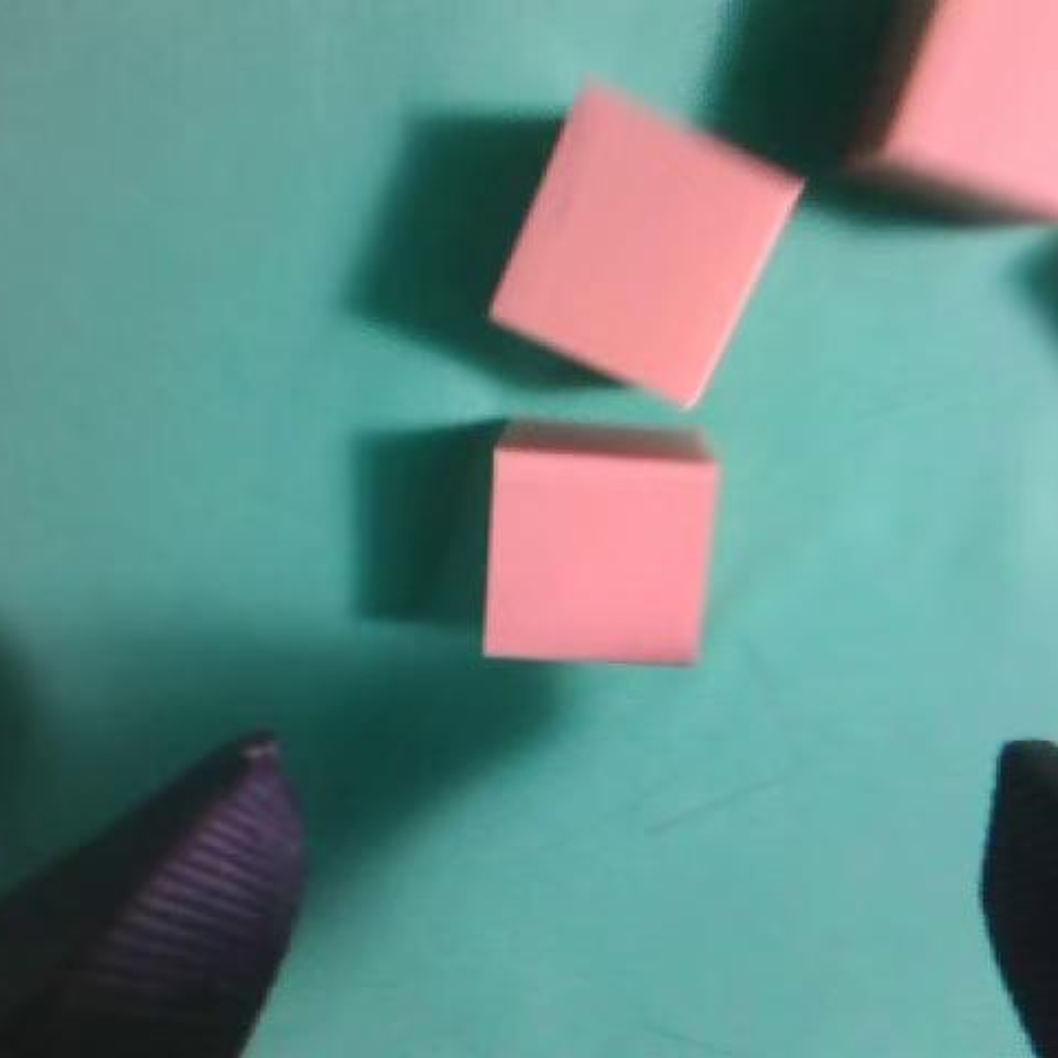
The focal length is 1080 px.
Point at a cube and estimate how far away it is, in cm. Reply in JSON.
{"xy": [602, 545], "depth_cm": 15.8}
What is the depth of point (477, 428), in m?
0.18
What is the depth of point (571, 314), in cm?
15.1
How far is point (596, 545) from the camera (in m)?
0.16
